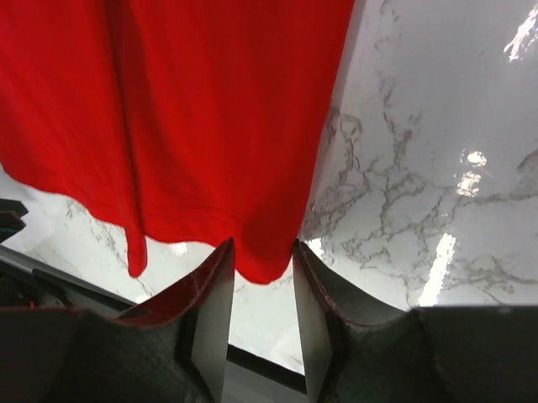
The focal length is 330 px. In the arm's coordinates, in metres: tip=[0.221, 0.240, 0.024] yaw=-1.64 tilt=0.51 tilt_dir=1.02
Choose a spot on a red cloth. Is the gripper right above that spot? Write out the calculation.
Red cloth: pixel (172, 113)
Going straight down, the gripper lands at: (270, 237)
Error right in the image ≈ -0.045 m
Error up in the image ≈ 0.054 m
Image right, in the arm's axes = (cos(yaw), sin(yaw)) = (cos(-1.64), sin(-1.64)) = (-0.069, -0.998)
Image up, in the arm's axes = (-sin(yaw), cos(yaw)) = (0.998, -0.069)
Move = error right · image right + error up · image up = -0.045 · (-0.069, -0.998) + 0.054 · (0.998, -0.069) = (0.057, 0.041) m
Target = tip + move = (0.221, 0.240) + (0.057, 0.041) = (0.278, 0.281) m
Length of the move = √(0.057² + 0.041²) = 0.070 m
Lined up (within 0.02 m)? 0.070 ≥ 0.02, so no
